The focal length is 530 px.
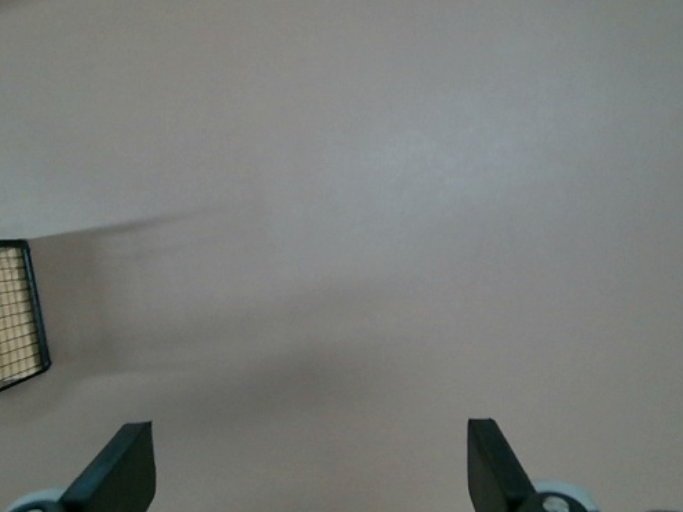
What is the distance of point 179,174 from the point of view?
2.020 ft

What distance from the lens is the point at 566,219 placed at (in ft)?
1.933

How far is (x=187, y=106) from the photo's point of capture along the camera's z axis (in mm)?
610

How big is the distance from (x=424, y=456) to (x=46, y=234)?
51.4 cm

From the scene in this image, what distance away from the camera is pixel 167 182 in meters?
0.617

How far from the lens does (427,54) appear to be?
588 mm

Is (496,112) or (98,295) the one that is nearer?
(496,112)

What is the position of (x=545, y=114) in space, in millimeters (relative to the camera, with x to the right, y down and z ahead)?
(228, -157, 583)

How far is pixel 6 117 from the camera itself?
62.6 cm

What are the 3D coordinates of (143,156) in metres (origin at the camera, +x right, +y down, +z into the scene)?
(-0.230, -0.116, 0.617)

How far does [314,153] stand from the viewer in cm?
60.3

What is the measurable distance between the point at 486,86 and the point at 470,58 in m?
0.036

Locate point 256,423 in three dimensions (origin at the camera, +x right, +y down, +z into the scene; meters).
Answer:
(-0.099, 0.195, 0.628)

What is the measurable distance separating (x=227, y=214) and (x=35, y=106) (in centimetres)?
26.5

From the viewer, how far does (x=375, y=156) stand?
599 mm

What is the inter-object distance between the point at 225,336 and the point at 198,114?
10.18 inches

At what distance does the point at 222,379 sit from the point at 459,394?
0.273 metres

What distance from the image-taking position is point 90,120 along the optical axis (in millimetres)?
619

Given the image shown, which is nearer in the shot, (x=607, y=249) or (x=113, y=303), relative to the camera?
(x=607, y=249)

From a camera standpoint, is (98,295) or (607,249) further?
(98,295)

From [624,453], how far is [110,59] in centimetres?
74.2
